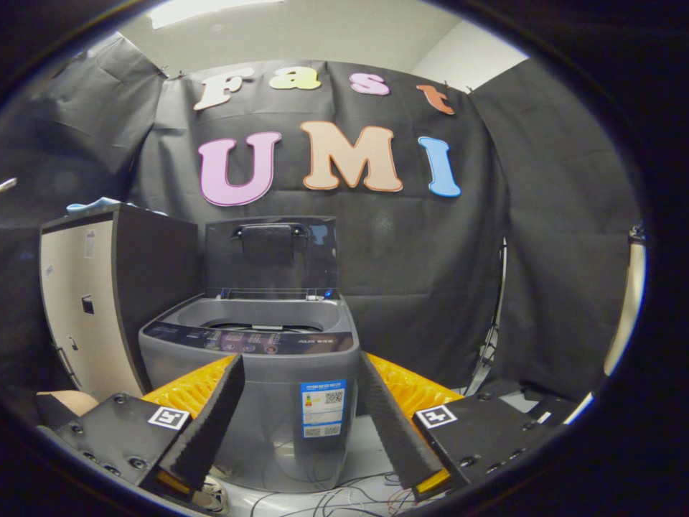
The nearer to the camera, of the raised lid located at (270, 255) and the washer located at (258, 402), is the washer.
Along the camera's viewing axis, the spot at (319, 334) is 35.8 cm out.
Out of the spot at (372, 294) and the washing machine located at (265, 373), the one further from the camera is the spot at (372, 294).
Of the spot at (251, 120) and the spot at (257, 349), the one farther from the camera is the spot at (251, 120).
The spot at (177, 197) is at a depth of 64.9 cm.
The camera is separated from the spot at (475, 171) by 84.0 cm.
